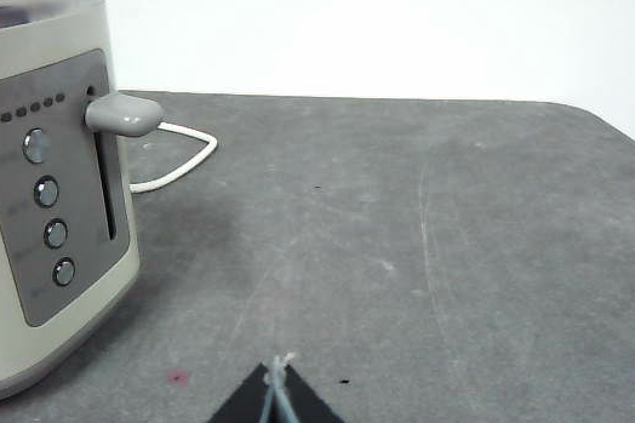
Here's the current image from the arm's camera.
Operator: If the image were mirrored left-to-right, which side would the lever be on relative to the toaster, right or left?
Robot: Left.
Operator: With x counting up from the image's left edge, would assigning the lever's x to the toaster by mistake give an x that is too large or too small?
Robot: Too large.
